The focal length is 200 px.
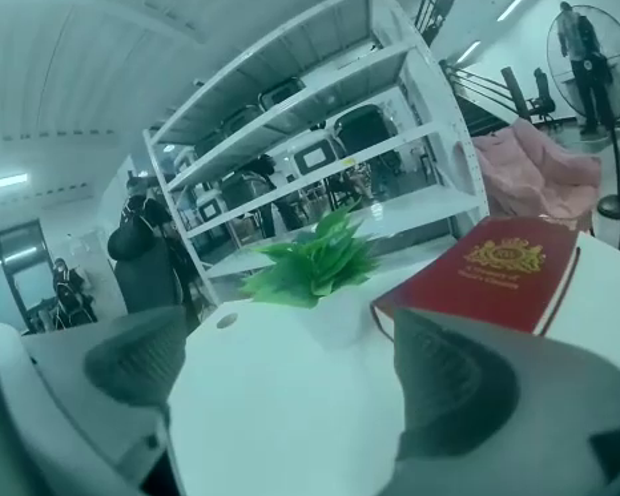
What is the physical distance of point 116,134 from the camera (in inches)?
69.35

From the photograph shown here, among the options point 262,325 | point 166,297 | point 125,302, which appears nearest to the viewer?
point 262,325

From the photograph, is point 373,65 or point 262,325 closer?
point 262,325

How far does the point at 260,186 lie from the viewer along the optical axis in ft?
4.501

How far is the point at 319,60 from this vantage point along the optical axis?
1.133m

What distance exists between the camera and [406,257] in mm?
1509

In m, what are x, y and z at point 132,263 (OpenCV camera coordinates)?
(-0.759, 0.099, 0.683)

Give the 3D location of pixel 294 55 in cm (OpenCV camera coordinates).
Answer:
(-6.8, -126.6, 95.7)

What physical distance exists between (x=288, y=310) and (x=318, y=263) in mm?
230

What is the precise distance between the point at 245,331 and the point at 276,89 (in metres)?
1.219

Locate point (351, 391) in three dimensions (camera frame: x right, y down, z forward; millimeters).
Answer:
(48, 158, 203)

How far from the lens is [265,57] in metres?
0.874

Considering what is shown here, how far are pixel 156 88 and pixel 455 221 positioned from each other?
338.8cm

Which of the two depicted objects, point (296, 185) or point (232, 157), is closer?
point (296, 185)

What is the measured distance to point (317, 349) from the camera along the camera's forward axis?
0.935ft

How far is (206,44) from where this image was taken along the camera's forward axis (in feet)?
3.926

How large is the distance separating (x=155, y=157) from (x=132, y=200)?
434 mm

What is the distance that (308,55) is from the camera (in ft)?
3.318

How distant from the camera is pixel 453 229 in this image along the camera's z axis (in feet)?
4.699

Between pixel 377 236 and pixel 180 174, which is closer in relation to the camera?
pixel 377 236

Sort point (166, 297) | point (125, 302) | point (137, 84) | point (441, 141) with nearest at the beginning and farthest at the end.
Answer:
point (166, 297)
point (125, 302)
point (441, 141)
point (137, 84)

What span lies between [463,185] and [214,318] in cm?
144.4

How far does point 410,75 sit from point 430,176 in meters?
2.648
